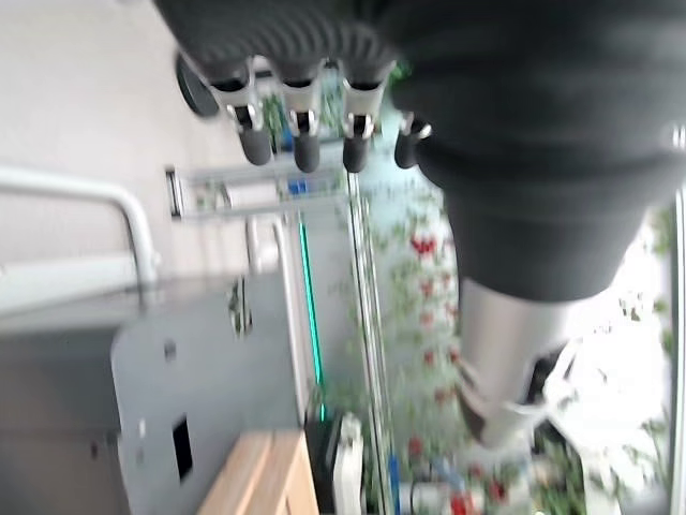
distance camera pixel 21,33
0.600 m

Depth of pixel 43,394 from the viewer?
0.337 m

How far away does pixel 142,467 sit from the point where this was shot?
0.347 m

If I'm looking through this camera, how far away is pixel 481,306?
0.084 m

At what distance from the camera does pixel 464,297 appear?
0.089 m

